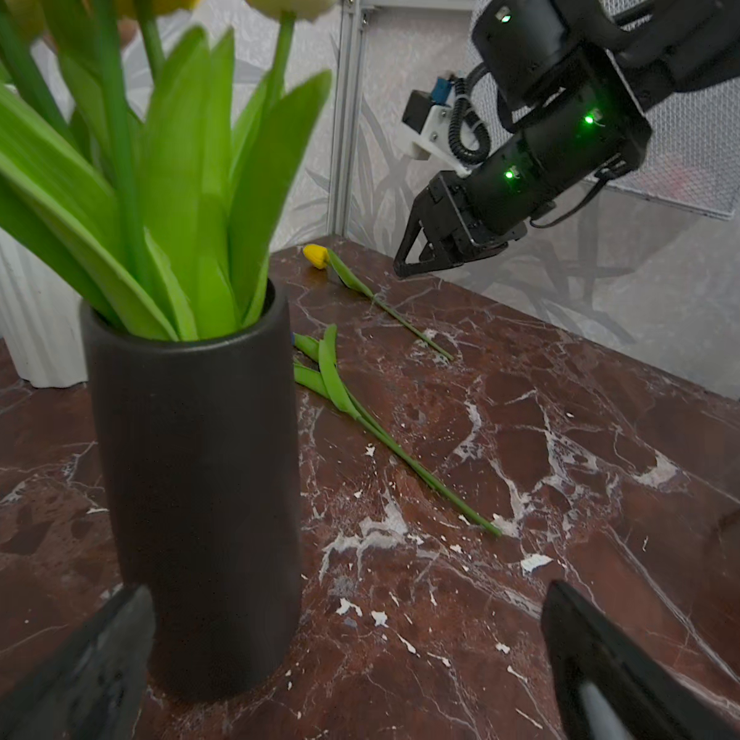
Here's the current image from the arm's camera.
(1) I need the approach-axis distance from the fingertips to the green stem at pixel <13, 50>. Report lengths in m. No need to be exact.
Solution: 0.05m forward.
(2) side-to-side offset of the green stem at pixel <13, 50> from fingertips
Report lengths in m. No need to be exact.
Solution: Maybe 0.07m left.
(3) Compute the distance from the fingertips to the black vase. Report lengths in m. No need to be exact.
Solution: Around 0.07m, I'd say.
(4) Does the hand have to go higher or lower in its camera image to point at the green stem at pixel <13, 50>?
Solution: Up from the camera's view.
